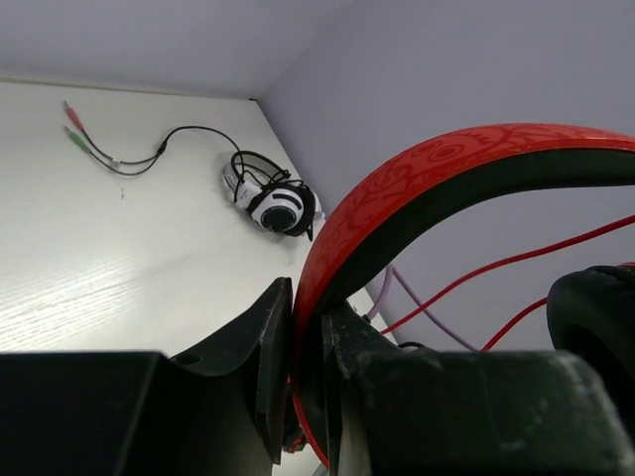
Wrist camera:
Which is further into the scene, the spot at column 116, row 61 or the spot at column 433, row 156?
A. the spot at column 433, row 156
B. the spot at column 116, row 61
B
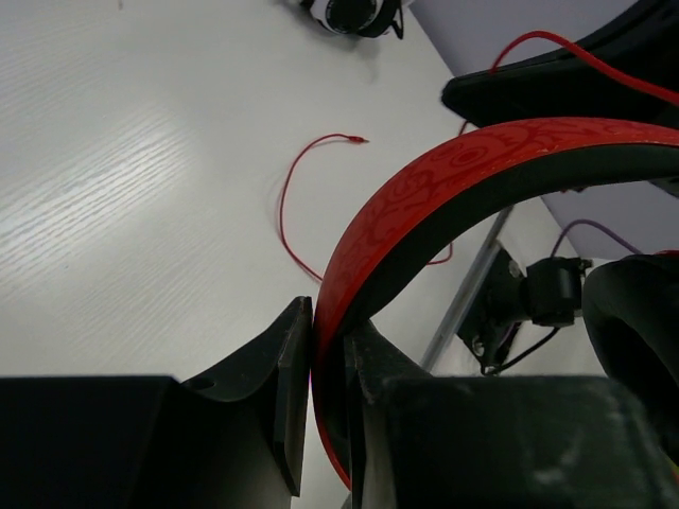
Which is further into the scene, the spot at column 25, row 132 or the spot at column 407, row 266?
A. the spot at column 407, row 266
B. the spot at column 25, row 132
B
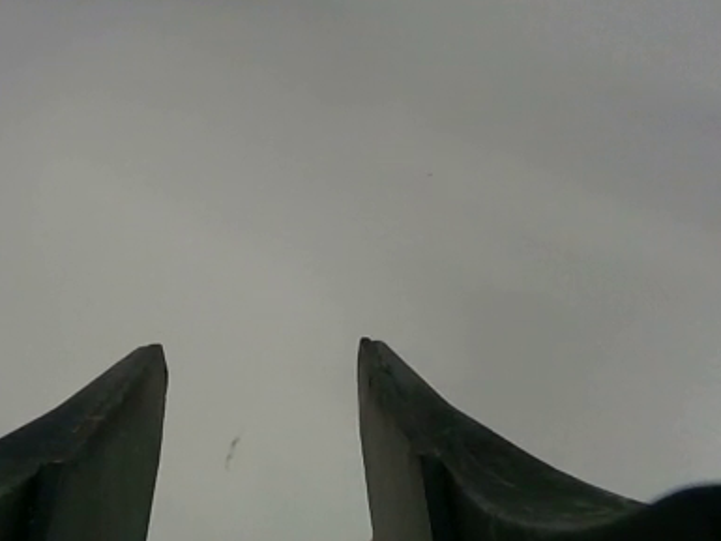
Which is further into the scene, the spot at column 248, row 182 or the spot at column 309, row 521?
A. the spot at column 248, row 182
B. the spot at column 309, row 521
A
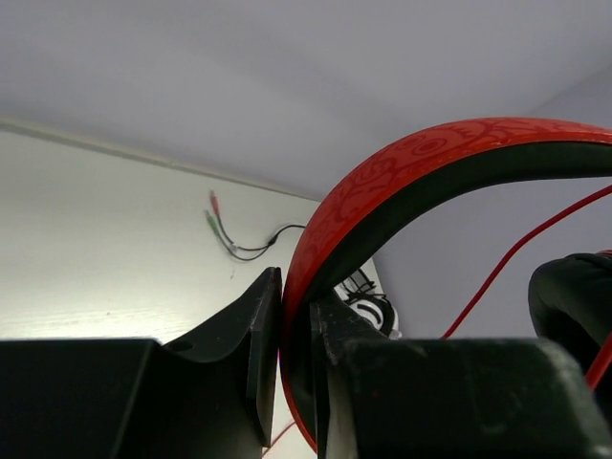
Which is further into the scene, the spot at column 248, row 256 or the spot at column 137, row 14?
A. the spot at column 137, row 14
B. the spot at column 248, row 256
B
